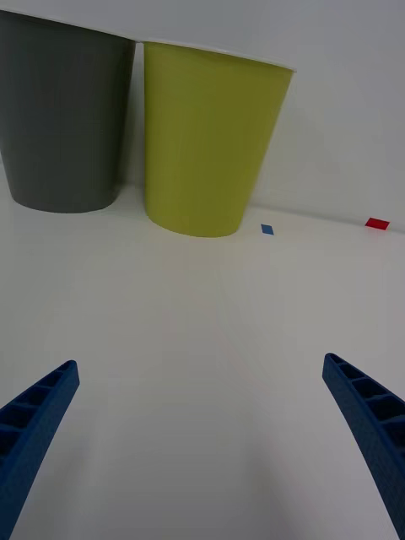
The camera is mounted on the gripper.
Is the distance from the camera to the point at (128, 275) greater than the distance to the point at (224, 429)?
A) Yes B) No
A) Yes

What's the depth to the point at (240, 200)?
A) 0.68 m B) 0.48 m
B) 0.48 m

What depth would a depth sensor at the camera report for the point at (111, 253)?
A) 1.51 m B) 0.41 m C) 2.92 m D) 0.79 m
B) 0.41 m

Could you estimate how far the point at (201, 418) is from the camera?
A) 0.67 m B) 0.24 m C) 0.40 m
B) 0.24 m

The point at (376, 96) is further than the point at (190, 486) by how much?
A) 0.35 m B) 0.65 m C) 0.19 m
A) 0.35 m

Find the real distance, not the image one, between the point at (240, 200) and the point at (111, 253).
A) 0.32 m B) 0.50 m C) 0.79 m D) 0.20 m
D) 0.20 m

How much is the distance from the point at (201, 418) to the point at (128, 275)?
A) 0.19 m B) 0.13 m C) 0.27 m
A) 0.19 m

